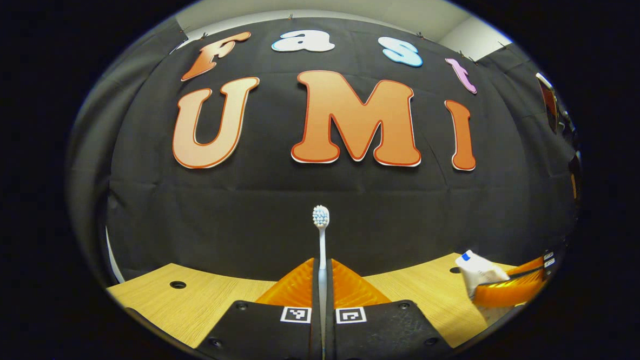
What distance is pixel x=441, y=182 from the camera at? Round it.
47 cm.

Checking: how far is pixel x=454, y=242 from pixel x=307, y=126? Round it.
73 cm.

What distance separates pixel x=307, y=126 from the camera? Round it.
44 cm.

How far is pixel x=263, y=247 located from pixel x=441, y=182? Round it.
60 cm.

Can you tell how far pixel x=350, y=118 is from the camera? Round it.
45 cm.

What's the distance to pixel x=363, y=64 from the camera position? Round it.
48 cm.

quick q: pixel x=263, y=247 under 100 cm from the cam? (yes/no)
Yes.

